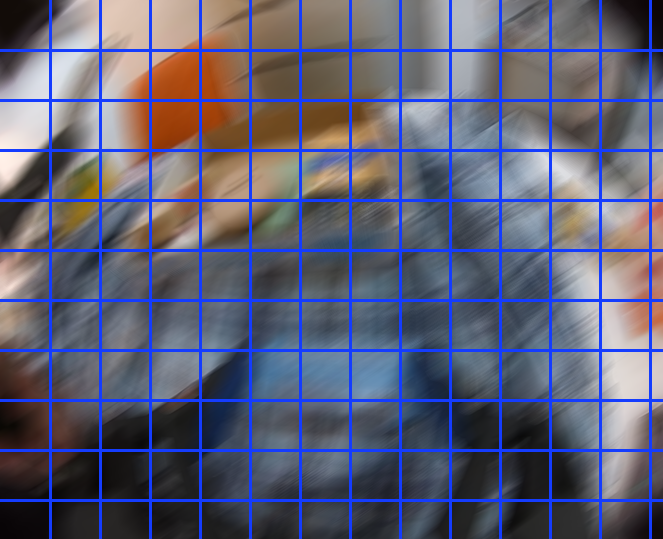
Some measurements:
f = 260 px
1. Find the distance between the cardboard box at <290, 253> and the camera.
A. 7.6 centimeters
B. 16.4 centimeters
B
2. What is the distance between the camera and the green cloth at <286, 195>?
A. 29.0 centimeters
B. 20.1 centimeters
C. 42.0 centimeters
B
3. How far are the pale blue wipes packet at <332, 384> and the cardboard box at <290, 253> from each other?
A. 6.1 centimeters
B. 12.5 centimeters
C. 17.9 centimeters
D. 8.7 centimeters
D
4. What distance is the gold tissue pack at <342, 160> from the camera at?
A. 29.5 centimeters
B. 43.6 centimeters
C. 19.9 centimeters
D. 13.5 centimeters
C
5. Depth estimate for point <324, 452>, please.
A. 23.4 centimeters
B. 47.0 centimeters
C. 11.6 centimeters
C
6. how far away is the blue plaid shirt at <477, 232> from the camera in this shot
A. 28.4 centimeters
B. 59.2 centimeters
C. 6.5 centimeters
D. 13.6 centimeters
D
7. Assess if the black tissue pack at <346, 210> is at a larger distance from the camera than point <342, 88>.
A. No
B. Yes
A
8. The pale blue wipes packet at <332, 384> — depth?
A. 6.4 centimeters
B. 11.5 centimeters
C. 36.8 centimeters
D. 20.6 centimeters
B
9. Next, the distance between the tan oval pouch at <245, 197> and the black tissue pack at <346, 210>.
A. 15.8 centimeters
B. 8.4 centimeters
B
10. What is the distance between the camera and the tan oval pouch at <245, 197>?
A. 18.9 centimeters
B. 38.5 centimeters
A
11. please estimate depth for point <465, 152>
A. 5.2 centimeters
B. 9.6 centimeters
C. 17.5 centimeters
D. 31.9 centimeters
C
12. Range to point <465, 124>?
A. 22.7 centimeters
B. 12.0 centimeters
A
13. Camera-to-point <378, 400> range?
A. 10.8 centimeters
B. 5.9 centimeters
A
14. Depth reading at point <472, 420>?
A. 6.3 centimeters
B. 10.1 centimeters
A
